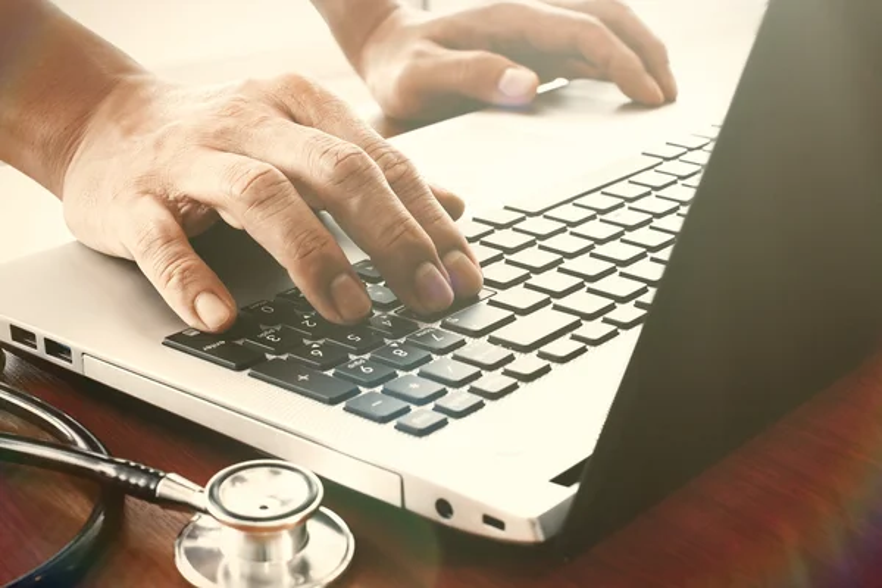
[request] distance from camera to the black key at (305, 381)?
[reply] approx. 56.2 centimetres
